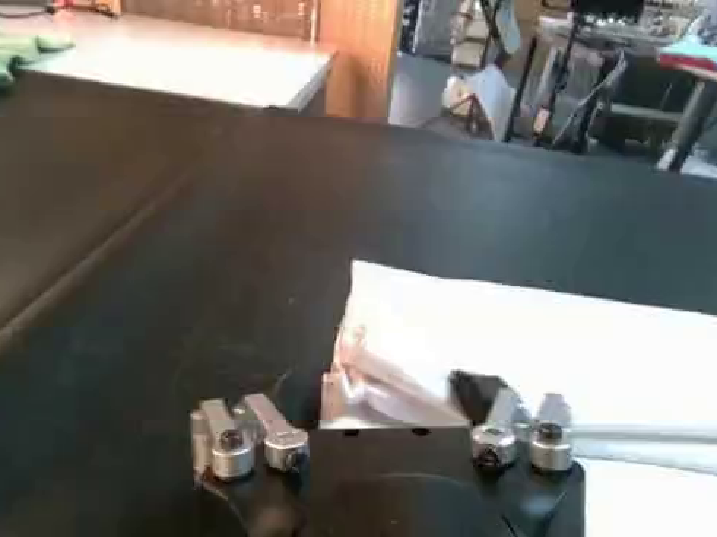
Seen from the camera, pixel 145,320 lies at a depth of 10.4 in.
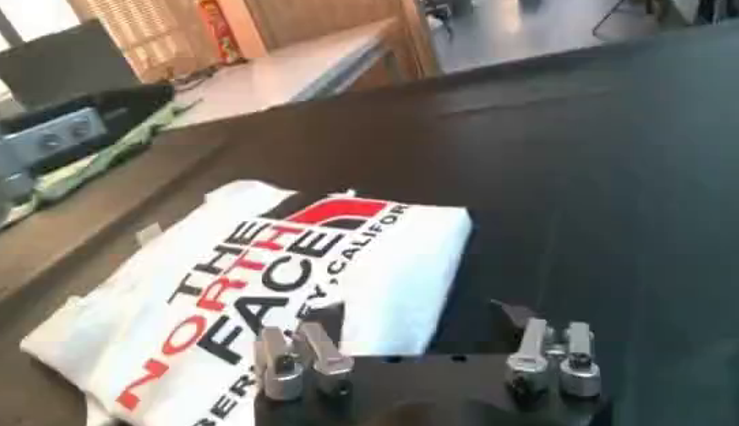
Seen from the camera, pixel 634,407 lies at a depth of 7.0 in.
